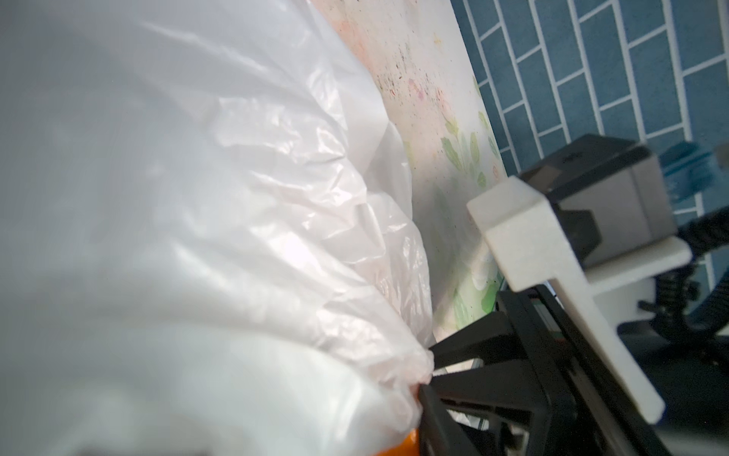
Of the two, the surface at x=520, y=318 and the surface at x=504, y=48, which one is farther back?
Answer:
The surface at x=504, y=48.
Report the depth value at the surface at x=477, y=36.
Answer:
46.5 cm.
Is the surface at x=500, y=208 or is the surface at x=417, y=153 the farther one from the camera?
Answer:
The surface at x=417, y=153.
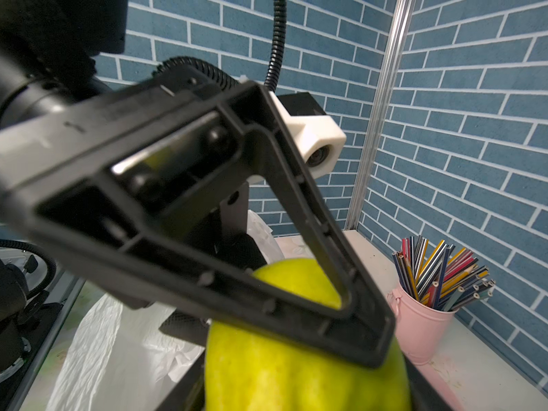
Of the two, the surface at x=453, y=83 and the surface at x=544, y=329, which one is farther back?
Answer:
The surface at x=453, y=83.
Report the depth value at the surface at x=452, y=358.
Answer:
37.0 cm.
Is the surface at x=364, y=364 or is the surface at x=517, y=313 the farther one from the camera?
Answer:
The surface at x=517, y=313.
